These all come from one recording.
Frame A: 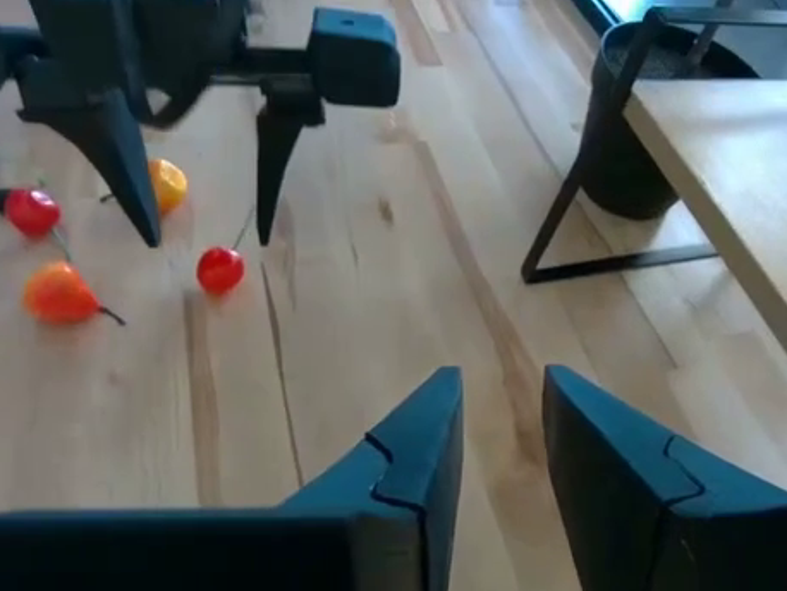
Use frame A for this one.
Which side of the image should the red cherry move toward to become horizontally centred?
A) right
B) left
A
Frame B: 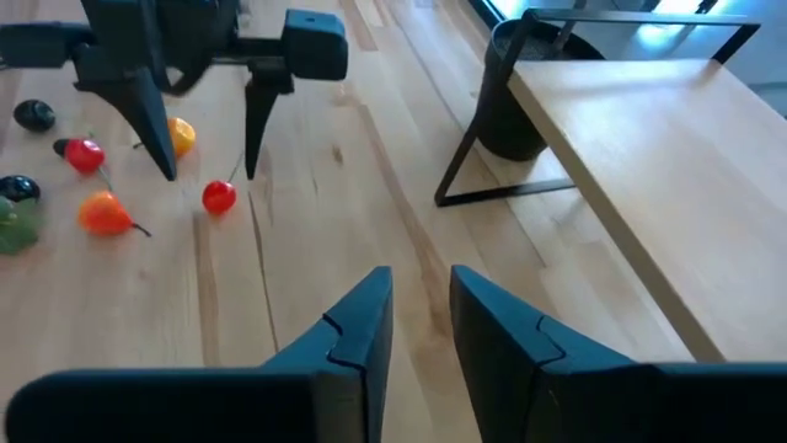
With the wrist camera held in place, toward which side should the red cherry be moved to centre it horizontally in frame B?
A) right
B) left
A
